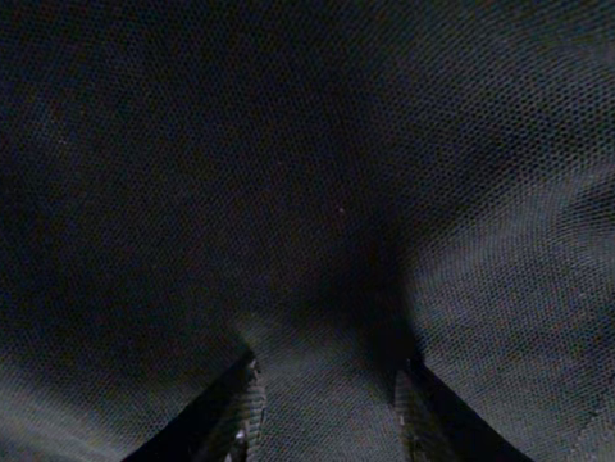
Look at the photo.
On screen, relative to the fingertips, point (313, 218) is higher.
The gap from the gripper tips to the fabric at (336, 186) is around 45 millimetres.
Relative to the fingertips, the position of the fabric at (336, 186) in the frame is higher.
